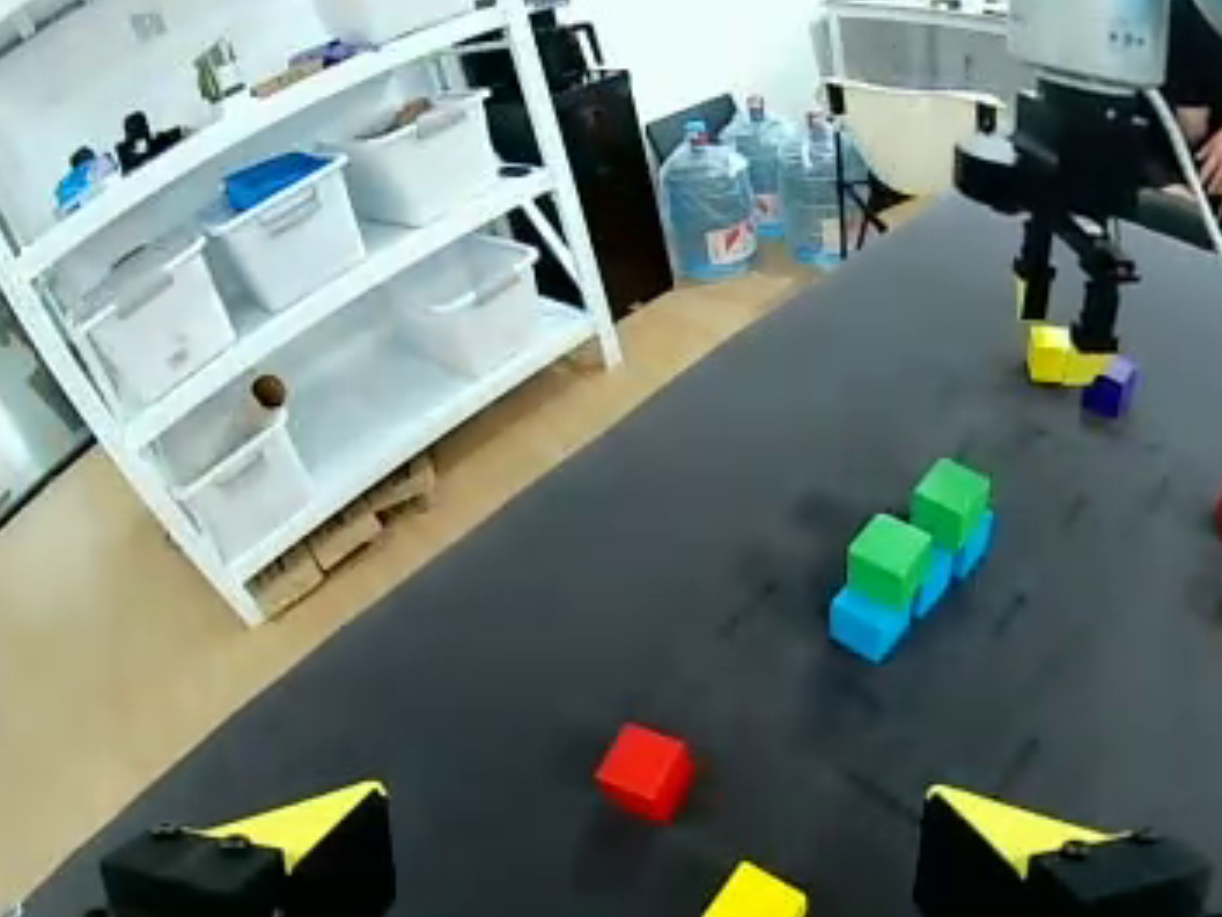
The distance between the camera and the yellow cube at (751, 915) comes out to 10 inches.
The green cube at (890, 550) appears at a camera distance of 13 inches.
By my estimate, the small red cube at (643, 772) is 12 inches from the camera.
